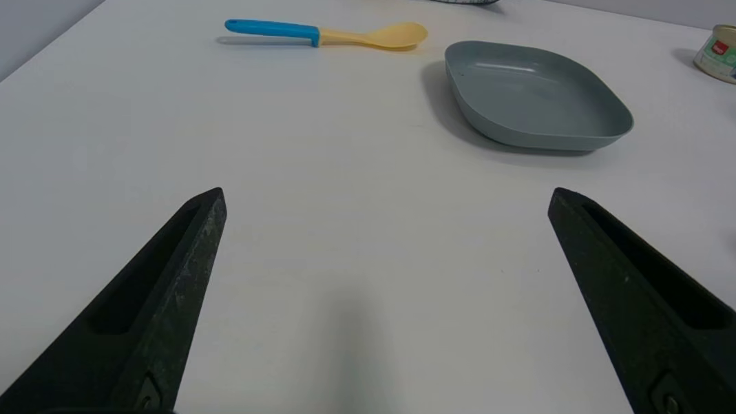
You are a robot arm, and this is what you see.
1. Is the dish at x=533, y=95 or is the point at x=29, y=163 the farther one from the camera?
The dish at x=533, y=95
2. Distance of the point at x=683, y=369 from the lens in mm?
77 mm
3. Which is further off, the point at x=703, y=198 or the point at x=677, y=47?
The point at x=677, y=47
